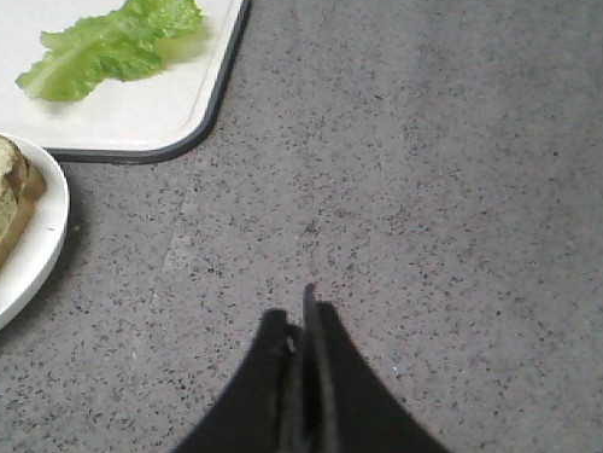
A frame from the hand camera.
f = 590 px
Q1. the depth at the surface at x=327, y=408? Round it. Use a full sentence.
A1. The estimated depth of the surface at x=327, y=408 from the camera is 8 centimeters.

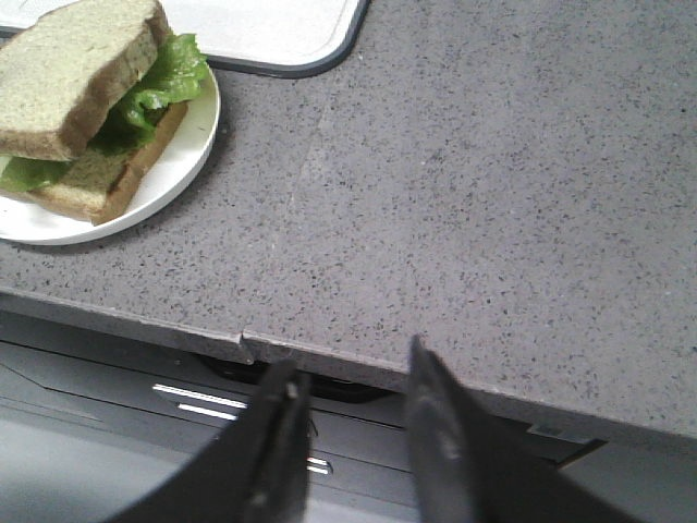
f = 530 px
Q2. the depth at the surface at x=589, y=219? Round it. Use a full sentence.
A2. The estimated depth of the surface at x=589, y=219 from the camera is 32 centimeters.

